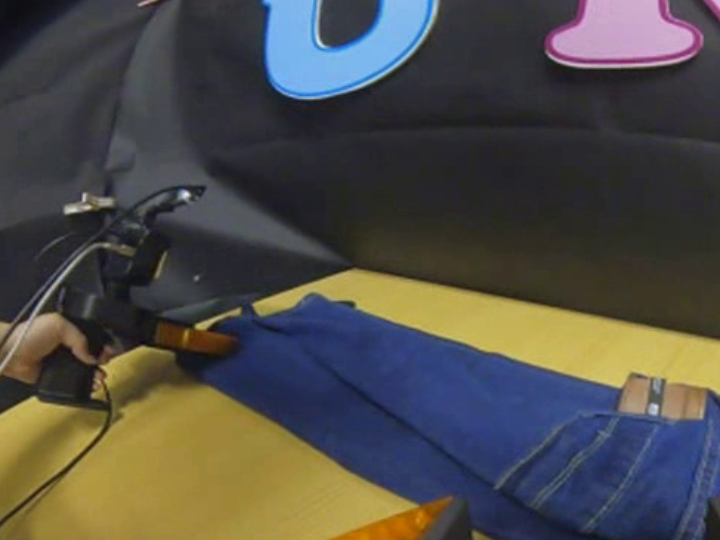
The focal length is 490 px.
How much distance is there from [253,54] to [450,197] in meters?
0.42

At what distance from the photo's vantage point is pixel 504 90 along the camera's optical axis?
397 millimetres

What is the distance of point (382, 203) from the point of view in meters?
0.61

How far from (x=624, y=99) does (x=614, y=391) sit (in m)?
0.28

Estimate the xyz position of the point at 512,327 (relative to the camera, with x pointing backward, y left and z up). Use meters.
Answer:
(-0.495, -0.167, -0.072)

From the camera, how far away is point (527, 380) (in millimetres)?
369

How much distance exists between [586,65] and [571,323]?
306mm

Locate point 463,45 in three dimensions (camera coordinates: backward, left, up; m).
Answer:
(-0.407, -0.072, 0.245)

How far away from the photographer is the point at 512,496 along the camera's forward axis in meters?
0.26

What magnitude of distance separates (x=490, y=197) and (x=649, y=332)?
236 mm

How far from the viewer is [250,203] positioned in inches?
33.17

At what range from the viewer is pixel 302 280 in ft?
2.79

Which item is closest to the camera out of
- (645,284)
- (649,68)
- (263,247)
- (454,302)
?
(649,68)

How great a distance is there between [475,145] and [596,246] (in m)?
0.17

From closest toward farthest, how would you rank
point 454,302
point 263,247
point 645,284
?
point 645,284 → point 454,302 → point 263,247

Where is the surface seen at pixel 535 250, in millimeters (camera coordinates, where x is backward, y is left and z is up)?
(-472, -183, 25)

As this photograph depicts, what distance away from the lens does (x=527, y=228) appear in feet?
1.53

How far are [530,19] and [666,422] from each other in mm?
394

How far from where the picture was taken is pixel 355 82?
0.53 meters

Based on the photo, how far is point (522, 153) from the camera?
1.371 ft

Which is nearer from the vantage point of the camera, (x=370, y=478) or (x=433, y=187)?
(x=370, y=478)

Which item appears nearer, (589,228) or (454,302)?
(589,228)

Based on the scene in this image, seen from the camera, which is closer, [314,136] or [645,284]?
[645,284]
